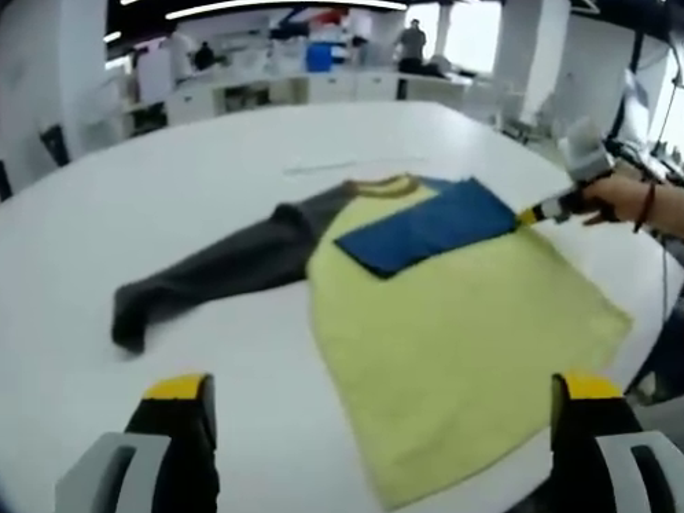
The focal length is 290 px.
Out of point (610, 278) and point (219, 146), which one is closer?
point (610, 278)

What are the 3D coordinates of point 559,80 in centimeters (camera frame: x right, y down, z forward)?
(346.1, -295.7, 313.8)

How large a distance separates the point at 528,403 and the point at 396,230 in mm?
264

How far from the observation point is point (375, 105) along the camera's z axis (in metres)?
0.995

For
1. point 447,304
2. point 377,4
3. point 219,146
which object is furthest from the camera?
point 377,4

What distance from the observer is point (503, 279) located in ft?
1.030

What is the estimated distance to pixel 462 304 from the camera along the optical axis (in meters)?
0.287

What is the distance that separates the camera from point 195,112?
6.082ft

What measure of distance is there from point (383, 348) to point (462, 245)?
187 mm

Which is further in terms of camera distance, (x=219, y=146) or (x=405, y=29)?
(x=405, y=29)

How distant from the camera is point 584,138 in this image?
0.804ft

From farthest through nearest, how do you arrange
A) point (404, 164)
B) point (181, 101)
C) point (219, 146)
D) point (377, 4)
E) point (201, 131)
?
point (377, 4)
point (181, 101)
point (201, 131)
point (219, 146)
point (404, 164)

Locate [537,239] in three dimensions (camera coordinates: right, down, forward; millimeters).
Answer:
(298, -26, 375)

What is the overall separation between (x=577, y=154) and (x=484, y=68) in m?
5.375

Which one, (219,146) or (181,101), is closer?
(219,146)

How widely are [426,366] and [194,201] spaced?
1.429ft

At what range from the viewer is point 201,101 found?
71.78 inches

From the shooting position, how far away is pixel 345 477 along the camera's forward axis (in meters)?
0.165

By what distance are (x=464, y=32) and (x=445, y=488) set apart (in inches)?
246.96

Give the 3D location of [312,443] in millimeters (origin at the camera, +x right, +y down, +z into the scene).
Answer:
(-27, 139, 186)

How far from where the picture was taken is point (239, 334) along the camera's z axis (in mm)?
261

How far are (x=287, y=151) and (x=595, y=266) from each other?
2.079 feet

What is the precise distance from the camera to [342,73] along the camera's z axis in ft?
6.722
